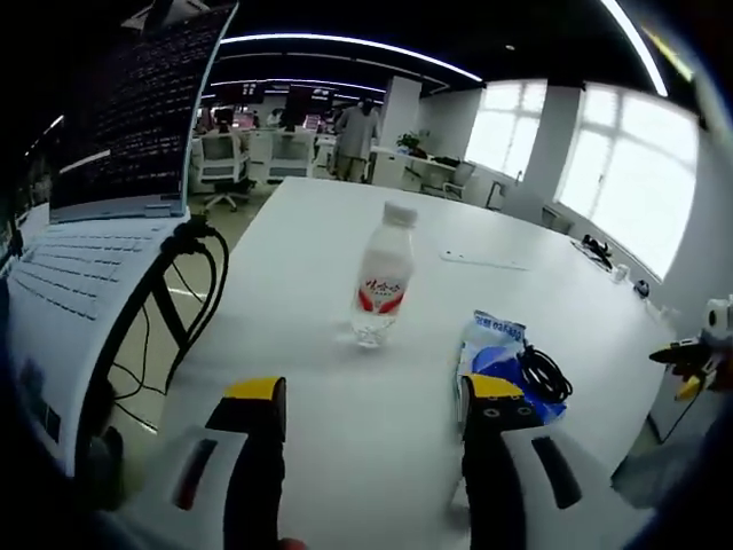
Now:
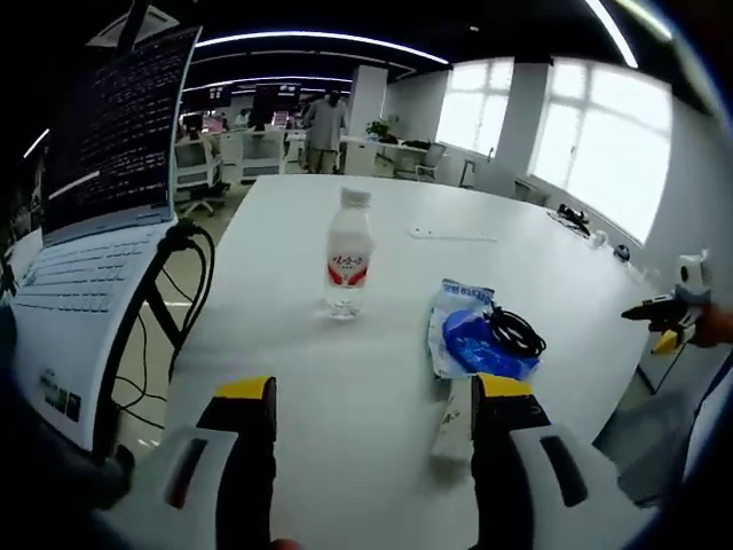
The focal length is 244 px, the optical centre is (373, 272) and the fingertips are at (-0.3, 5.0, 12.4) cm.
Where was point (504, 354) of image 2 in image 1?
[532, 397]
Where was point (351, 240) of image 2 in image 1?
[389, 262]
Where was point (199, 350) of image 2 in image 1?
[204, 362]
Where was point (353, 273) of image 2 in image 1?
[387, 300]
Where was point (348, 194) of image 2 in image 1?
[393, 210]
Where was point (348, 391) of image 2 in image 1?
[369, 428]
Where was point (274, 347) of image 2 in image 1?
[289, 367]
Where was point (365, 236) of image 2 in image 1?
[406, 259]
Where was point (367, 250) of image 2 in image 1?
[405, 275]
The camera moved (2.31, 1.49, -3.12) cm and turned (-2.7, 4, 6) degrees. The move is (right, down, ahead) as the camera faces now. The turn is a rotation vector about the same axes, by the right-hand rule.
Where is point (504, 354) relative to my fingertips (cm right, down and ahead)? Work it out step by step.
In image 1: (532, 397)
Lens distortion: too large to triangulate
Depth ~ 28.3 cm
Right of the camera ~ 17.8 cm
Down from the camera ~ 11.1 cm
Offset = (right, down, depth) - fingertips = (17.8, 11.1, 28.3) - (-0.3, 5.0, 12.4) = (18.1, 6.1, 15.9) cm
Between the fingers? no
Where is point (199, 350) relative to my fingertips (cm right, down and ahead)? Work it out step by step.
In image 1: (204, 362)
Lens distortion: too large to triangulate
Depth ~ 24.0 cm
Right of the camera ~ -22.1 cm
Down from the camera ~ 9.8 cm
Offset = (right, down, depth) - fingertips = (-22.1, 9.8, 24.0) - (-0.3, 5.0, 12.4) = (-21.8, 4.8, 11.6) cm
Between the fingers? no
